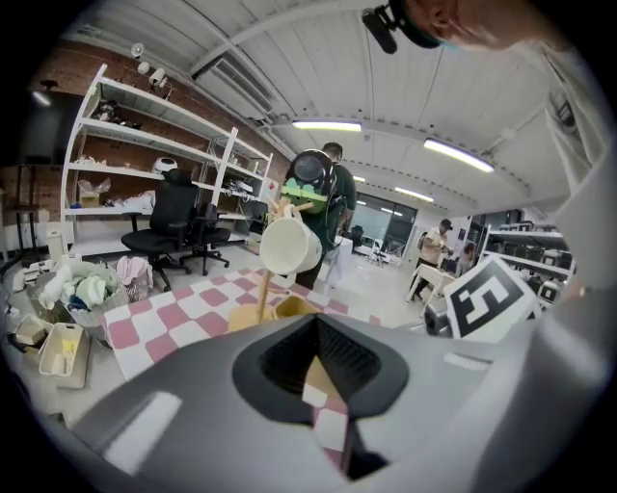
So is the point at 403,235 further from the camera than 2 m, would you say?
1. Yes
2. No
1
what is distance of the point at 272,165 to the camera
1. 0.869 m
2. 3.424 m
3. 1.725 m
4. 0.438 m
2
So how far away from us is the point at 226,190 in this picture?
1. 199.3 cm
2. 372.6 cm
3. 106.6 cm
1
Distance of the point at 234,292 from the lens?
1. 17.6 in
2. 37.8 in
1
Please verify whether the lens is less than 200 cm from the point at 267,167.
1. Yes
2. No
2
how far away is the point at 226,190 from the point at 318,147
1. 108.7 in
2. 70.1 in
1
